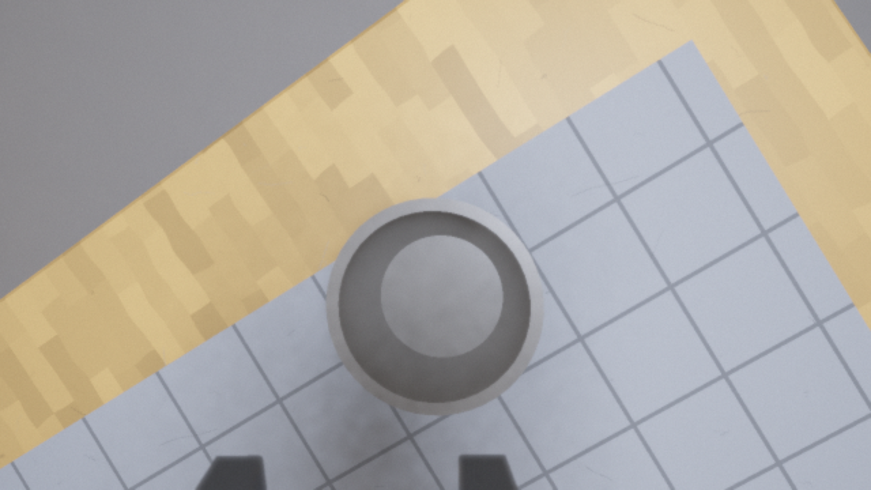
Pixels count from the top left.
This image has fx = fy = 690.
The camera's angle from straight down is 7°.
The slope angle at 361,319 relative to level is 68°.
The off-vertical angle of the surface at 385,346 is 27°.
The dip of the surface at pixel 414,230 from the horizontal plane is 63°.
